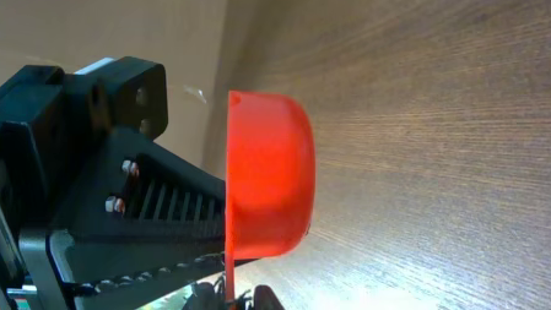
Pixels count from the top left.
Given the surface at column 173, row 107 and the surface at column 306, row 167, the farther one from the lens is the surface at column 173, row 107.
Given the surface at column 285, row 121 and the surface at column 327, row 266, the farther one from the lens is the surface at column 327, row 266.
Given the surface at column 177, row 68 and the surface at column 450, row 42, the farther one from the lens is the surface at column 177, row 68.
The distance separating the surface at column 306, row 167 and the surface at column 327, row 266 is roughly 27.1 cm.
The estimated depth of the surface at column 61, row 10 from the camera is 75.4 cm.
The real-world distance between the surface at column 173, row 107 and the surface at column 450, row 42 is approximately 66.2 cm.
